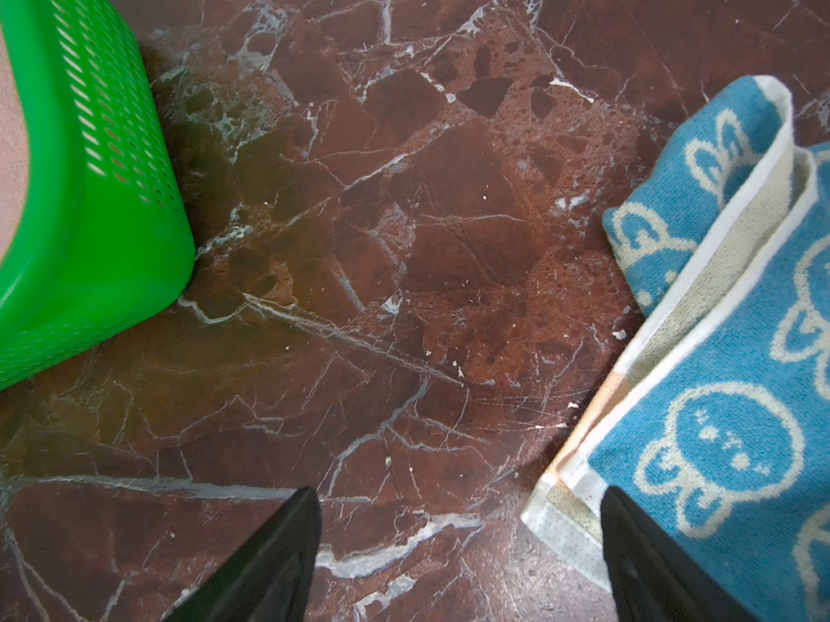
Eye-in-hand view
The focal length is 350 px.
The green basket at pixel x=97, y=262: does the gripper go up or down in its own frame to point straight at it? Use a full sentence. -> To aim directly at the green basket at pixel x=97, y=262, the end effector must shift, in its own frame, up.
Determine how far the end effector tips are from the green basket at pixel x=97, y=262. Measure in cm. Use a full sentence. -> From the end effector fingertips to the green basket at pixel x=97, y=262 it is 17.6 cm.
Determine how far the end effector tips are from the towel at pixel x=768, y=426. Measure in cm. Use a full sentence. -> From the end effector fingertips to the towel at pixel x=768, y=426 it is 14.2 cm.
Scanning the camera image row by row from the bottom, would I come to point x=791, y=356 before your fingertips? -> No.
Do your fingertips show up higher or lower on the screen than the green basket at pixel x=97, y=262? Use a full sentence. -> In the image, the fingertips appear lower than the green basket at pixel x=97, y=262.
